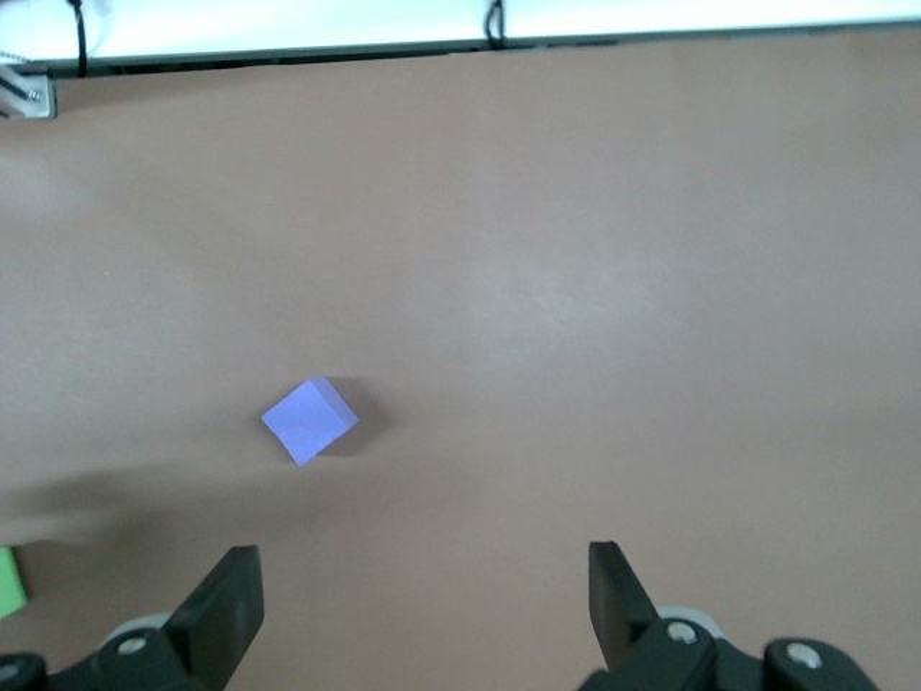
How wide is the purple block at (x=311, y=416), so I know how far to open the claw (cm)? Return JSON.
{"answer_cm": 6.6}
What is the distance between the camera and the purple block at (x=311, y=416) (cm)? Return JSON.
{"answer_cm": 50.4}
